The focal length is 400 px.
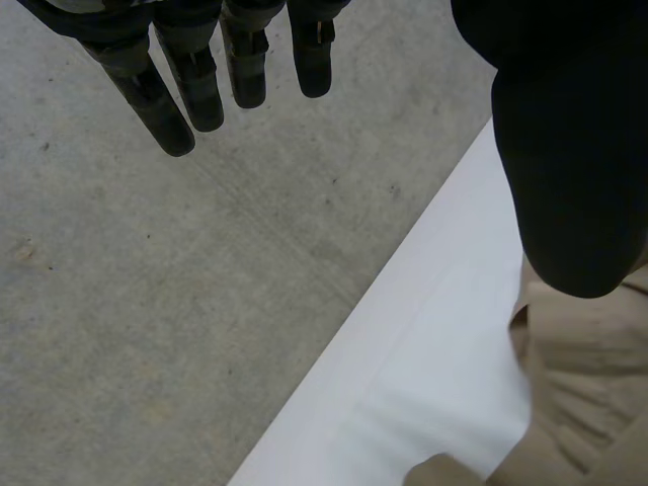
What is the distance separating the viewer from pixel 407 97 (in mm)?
771

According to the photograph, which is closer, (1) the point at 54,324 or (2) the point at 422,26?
(1) the point at 54,324

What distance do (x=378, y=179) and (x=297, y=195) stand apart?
0.163m

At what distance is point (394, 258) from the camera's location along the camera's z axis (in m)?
0.700

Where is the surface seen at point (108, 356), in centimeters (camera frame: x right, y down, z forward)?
(-28.6, 14.6, 52.2)

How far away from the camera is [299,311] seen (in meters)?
0.642

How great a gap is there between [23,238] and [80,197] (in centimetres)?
8.2

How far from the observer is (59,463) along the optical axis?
1.603ft

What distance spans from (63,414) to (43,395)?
3.5 cm

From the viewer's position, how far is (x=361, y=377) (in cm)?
52.4

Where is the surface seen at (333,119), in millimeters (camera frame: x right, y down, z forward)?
(15, -223, 699)

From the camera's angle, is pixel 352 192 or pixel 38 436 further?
pixel 352 192

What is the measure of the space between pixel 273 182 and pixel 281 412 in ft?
1.175

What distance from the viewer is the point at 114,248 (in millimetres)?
537

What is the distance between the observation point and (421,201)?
76.1 centimetres

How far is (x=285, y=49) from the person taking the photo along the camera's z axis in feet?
2.197

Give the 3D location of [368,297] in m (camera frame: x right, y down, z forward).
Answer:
(0.072, 0.085, 0.670)

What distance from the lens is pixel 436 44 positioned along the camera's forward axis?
2.683ft

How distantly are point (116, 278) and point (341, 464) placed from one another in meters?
0.372

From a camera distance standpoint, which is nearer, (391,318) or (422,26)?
(391,318)

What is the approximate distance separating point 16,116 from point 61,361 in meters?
0.318
